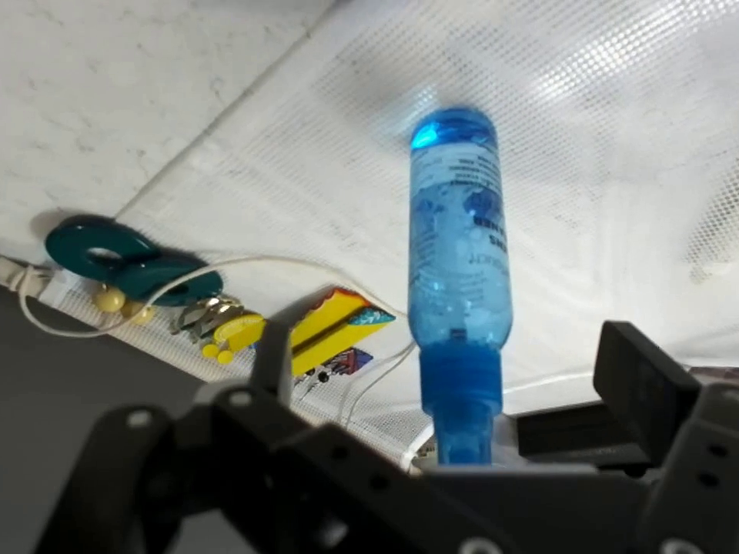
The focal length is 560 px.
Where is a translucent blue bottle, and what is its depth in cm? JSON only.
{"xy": [459, 256], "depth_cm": 16.7}
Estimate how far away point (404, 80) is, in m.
0.189
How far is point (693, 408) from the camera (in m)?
0.113
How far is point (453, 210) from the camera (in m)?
0.175
